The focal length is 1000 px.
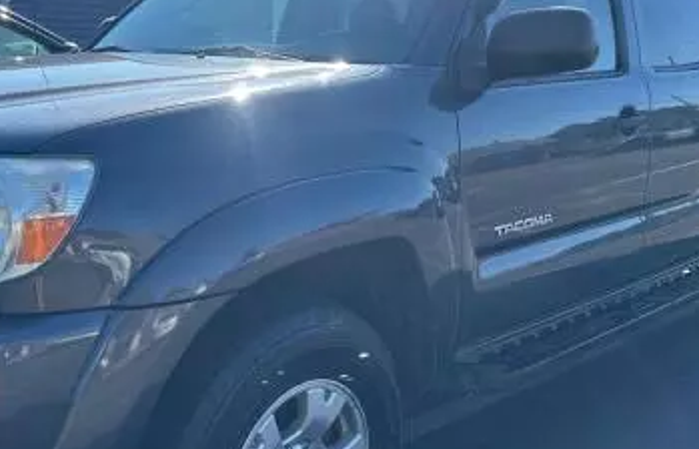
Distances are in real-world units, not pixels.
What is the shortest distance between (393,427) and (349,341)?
0.38 meters

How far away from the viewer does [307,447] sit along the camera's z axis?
265 cm

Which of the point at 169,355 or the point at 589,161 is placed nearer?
the point at 169,355

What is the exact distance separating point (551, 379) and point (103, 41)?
250 centimetres

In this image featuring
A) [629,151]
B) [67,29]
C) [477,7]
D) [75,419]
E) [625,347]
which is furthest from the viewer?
[67,29]

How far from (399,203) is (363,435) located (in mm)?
653

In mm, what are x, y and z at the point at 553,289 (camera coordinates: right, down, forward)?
(699, 223, 3470)

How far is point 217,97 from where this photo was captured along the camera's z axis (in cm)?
242

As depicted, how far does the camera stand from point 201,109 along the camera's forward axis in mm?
2332

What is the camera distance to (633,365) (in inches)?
194

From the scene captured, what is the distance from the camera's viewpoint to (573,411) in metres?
4.27

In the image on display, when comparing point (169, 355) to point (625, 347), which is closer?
point (169, 355)

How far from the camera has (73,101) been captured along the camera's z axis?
237cm

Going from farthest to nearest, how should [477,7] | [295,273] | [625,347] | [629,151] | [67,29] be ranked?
1. [67,29]
2. [625,347]
3. [629,151]
4. [477,7]
5. [295,273]

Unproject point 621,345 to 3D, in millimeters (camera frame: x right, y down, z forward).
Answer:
(1397, 622, 5221)

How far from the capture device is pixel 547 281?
3406 millimetres

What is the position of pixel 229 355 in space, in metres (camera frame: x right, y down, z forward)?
(-0.28, 0.31, 2.33)

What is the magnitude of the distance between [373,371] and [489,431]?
149 centimetres

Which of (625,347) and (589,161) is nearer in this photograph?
(589,161)

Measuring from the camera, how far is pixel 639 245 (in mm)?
3979

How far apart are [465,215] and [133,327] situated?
1170mm

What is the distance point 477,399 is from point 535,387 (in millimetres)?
341

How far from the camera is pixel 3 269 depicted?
2039 mm
